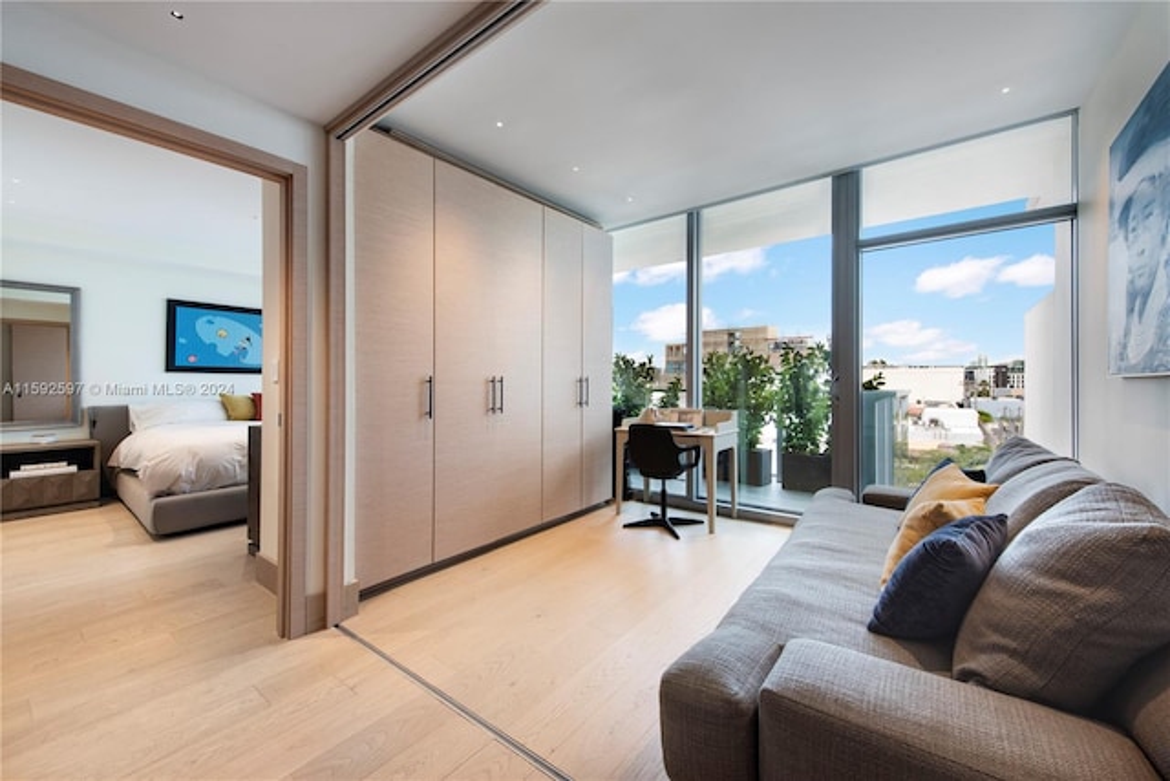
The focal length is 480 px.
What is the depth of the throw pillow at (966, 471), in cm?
229.7
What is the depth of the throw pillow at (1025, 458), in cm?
197.8
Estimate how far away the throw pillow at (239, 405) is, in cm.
516.8
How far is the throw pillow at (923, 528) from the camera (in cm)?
149.7
